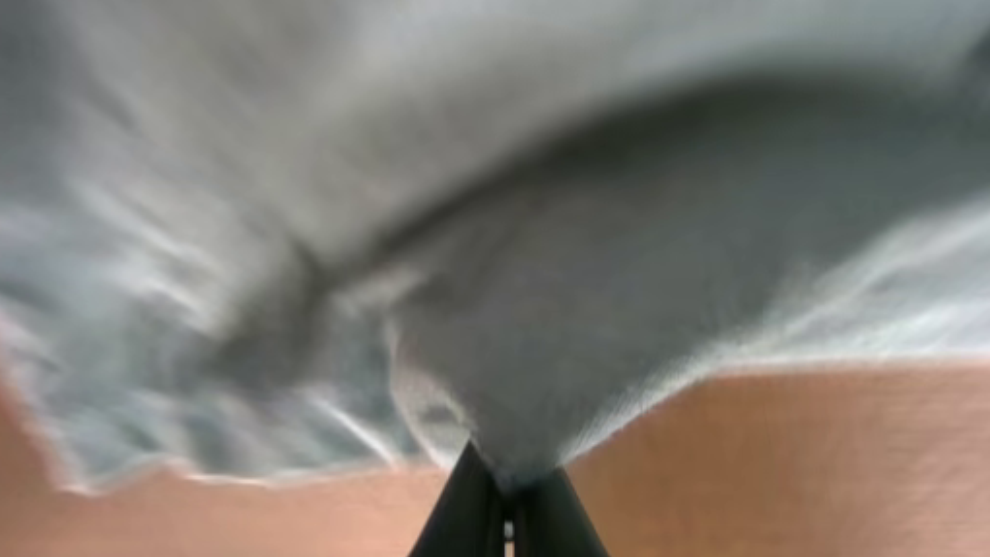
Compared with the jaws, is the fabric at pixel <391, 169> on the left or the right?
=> left
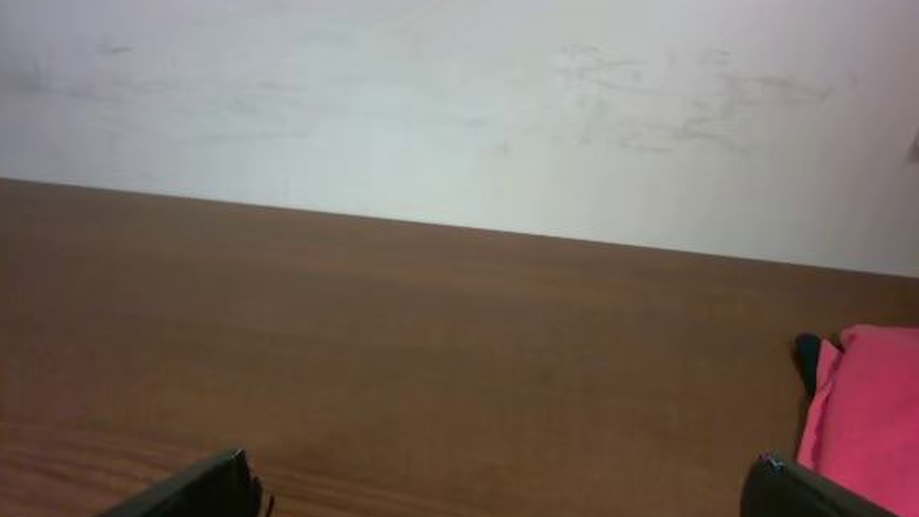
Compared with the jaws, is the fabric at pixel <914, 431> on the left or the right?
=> right
